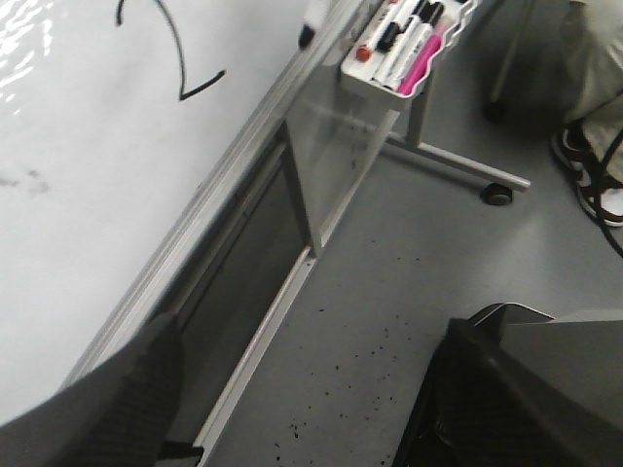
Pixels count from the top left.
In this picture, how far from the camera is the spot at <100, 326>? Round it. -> About 26 cm from the camera.
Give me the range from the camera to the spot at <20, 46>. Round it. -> Somewhere near 23 cm.
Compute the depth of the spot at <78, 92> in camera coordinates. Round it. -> Roughly 24 cm from the viewpoint.
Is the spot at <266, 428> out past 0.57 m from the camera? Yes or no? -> Yes.
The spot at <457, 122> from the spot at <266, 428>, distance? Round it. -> Looks like 90 cm.
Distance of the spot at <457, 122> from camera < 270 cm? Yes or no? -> Yes.
